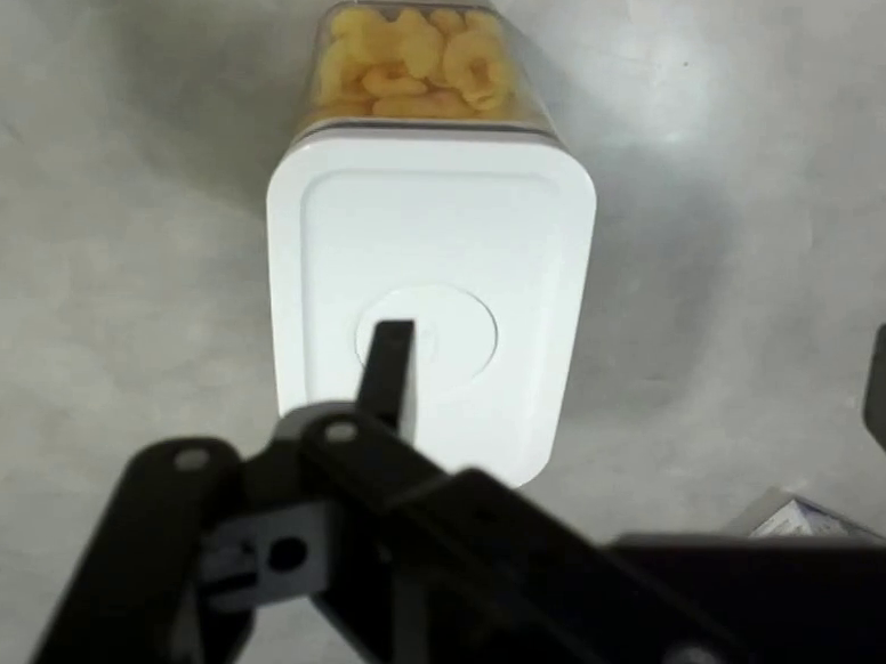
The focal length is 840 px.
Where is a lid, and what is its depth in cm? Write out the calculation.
Position in the image: (428, 220)
Edges: (269, 267), (577, 317)
Span in the image = sqrt((577 - 269)^2 + (317 - 267)^2) = 312 px
True span: about 10.6 cm
Distance from the camera = focal length * true span / span in the image = 840 * 10.6 / 312 = 28.5 cm
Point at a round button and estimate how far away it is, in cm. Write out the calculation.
Position in the image: (453, 320)
Edges: (368, 308), (490, 359)
Span in the image = sqrt((490 - 368)^2 + (359 - 308)^2) = 132 px
True span: about 4.8 cm
Distance from the camera = focal length * true span / span in the image = 840 * 4.8 / 132 = 30.5 cm
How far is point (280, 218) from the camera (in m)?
0.258
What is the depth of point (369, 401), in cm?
12.5
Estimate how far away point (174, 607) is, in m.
0.083
